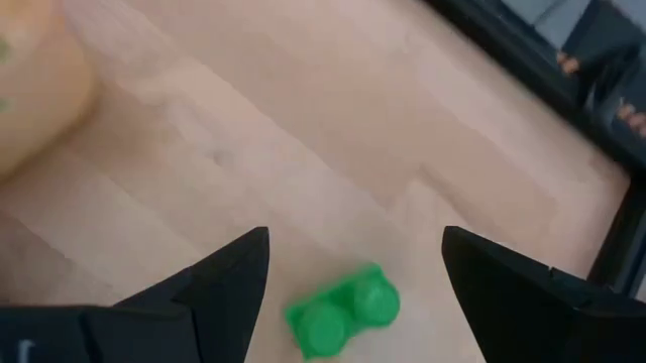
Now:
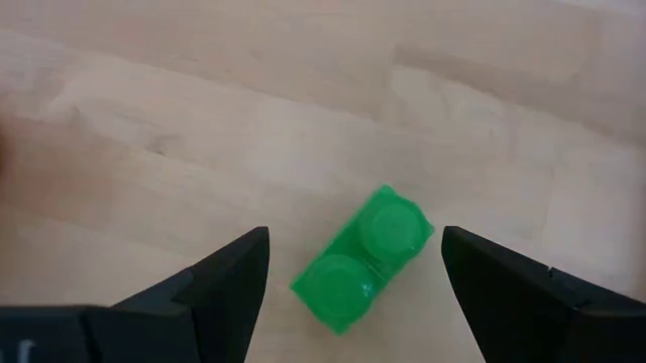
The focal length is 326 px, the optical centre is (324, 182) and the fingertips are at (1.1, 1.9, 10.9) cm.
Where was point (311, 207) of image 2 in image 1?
[317, 256]
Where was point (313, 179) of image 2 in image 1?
[323, 233]
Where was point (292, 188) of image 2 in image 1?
[307, 235]
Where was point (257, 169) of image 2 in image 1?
[286, 210]
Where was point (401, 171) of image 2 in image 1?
[391, 255]
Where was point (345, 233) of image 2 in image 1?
[341, 289]
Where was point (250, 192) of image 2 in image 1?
[271, 222]
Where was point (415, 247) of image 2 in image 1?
[387, 321]
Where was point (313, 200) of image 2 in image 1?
[320, 253]
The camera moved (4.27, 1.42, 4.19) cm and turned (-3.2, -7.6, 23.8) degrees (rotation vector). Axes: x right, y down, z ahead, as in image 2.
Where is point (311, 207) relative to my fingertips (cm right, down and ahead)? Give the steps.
Match in image 1: (317, 256)
Lens distortion: small
Without the rotation = (317, 256) rotated by (3.2, 7.6, -23.8) degrees = (386, 226)
Parallax in x = 386 - 311 = 75 px
Pixels from centre = 386 - 324 = 62 px
Depth = (focal length * move right - pixels from centre * move ahead) / parallax = (326 * 4.27 - 62 * 4.19) / 75 = (1392.02 - 259.78) / 75 = 1132.24 / 75 = 15.1 cm
Right of the camera = (x - centre x) * depth / focal length = (311 - 324) * 15.1 / 326 = -0.6 cm
Down from the camera = (y - centre y) * depth / focal length = (207 - 182) * 15.1 / 326 = 1.2 cm
Offset = (right, down, depth) - fingertips = (-0.6, 1.2, 15.1) - (1.1, 1.9, 10.9) = (-1.7, -0.7, 4.2) cm
Is that point where the fingertips would close? no
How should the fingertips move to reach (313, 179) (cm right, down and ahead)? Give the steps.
Match in image 1: (323, 233)
Lens distortion: small
Without the rotation = (323, 233) rotated by (3.2, 7.6, -23.8) degrees = (382, 203)
Parallax in x = 382 - 313 = 69 px
Pixels from centre = 382 - 324 = 58 px
Depth = (focal length * move right - pixels from centre * move ahead) / parallax = (326 * 4.27 - 58 * 4.19) / 69 = (1392.02 - 243.02) / 69 = 1149 / 69 = 16.7 cm
Right of the camera = (x - centre x) * depth / focal length = (313 - 324) * 16.7 / 326 = -0.6 cm
Down from the camera = (y - centre y) * depth / focal length = (179 - 182) * 16.7 / 326 = -0.2 cm
Offset = (right, down, depth) - fingertips = (-0.6, -0.2, 16.7) - (1.1, 1.9, 10.9) = (-1.7, -2.1, 5.8) cm
Is that point where the fingertips would close? no
